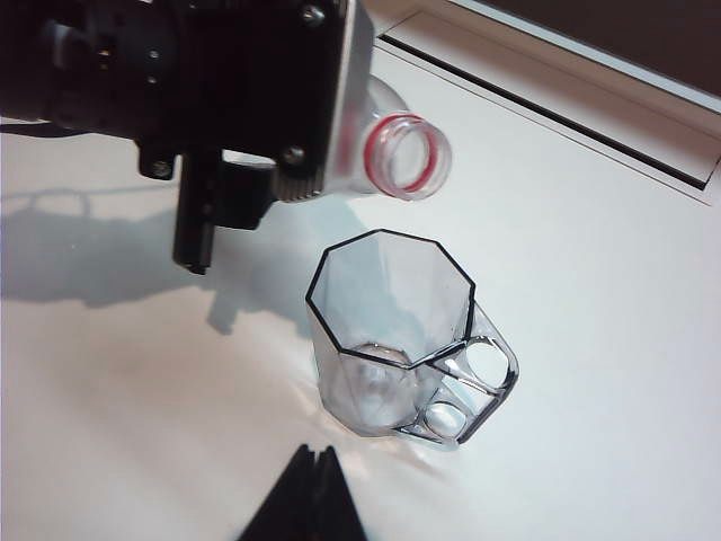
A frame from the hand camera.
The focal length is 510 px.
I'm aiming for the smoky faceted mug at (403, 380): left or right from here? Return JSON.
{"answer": "right"}
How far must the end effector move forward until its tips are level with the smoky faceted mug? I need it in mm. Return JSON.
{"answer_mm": 116}
